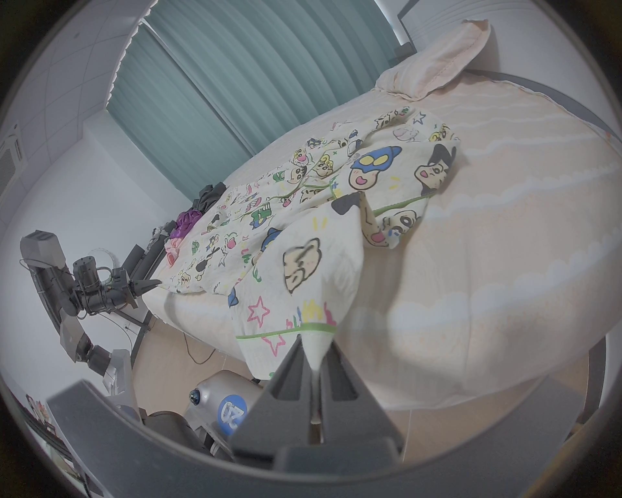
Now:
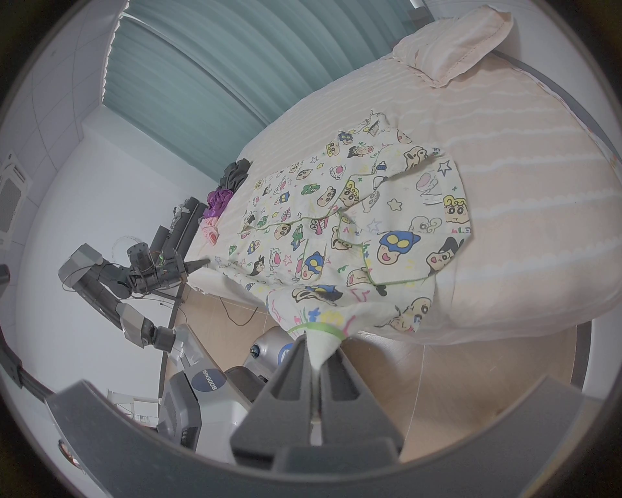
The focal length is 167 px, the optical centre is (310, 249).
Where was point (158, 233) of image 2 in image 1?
[132, 252]
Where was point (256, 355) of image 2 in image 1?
[196, 402]
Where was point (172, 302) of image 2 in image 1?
[138, 328]
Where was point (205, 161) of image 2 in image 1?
[191, 186]
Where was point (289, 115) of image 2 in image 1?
[272, 145]
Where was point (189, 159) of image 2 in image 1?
[175, 181]
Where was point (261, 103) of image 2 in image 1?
[250, 134]
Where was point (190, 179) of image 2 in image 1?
[173, 202]
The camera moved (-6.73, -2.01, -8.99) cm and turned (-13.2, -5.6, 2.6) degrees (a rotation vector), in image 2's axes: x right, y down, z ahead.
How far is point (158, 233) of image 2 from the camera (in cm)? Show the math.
In image 1: (132, 252)
Lens distortion: too large to triangulate
Estimated depth: about 190.0 cm
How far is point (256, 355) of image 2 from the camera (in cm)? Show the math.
In image 1: (196, 402)
Lens distortion: too large to triangulate
Estimated depth: about 49.2 cm
